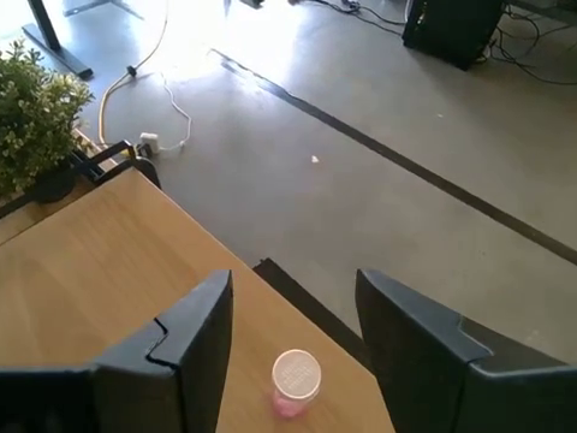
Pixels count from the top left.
Quick one: is the white cap under 6 centimetres wide? Write 1 for yes and 0 for no. 1
